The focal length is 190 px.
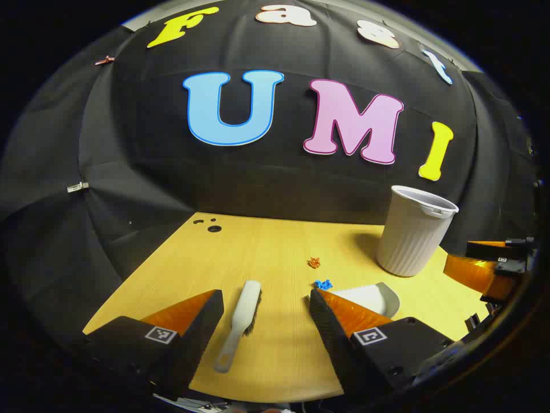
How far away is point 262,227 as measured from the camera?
68.0 cm

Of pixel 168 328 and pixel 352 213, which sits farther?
pixel 352 213

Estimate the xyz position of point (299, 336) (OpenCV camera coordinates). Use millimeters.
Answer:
(51, 273, 257)

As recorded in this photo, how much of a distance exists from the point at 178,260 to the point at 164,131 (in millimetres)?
539

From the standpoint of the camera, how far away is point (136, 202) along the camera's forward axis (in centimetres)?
60.3

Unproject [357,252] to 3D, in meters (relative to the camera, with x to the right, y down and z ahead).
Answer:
(0.273, 0.171, 0.546)

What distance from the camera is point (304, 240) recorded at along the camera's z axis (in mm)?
610

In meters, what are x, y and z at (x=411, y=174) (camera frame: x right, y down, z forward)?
(0.580, -0.154, 0.607)

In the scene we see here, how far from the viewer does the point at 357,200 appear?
2.268 ft

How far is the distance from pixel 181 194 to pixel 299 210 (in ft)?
1.61

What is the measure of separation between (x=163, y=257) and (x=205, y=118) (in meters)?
0.54

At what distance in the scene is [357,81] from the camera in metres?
0.47

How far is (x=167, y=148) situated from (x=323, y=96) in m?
0.62

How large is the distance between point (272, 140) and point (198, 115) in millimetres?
290

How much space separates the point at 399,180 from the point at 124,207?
113.3 centimetres

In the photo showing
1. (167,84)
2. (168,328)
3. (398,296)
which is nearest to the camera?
(168,328)

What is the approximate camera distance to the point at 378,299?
12.96 inches

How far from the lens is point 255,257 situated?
1.641 ft

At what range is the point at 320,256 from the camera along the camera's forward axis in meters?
0.53

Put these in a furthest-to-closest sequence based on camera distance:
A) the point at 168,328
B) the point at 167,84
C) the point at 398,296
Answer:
the point at 167,84 > the point at 398,296 > the point at 168,328

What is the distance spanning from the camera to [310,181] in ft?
2.17

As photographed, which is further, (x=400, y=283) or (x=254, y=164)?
(x=254, y=164)
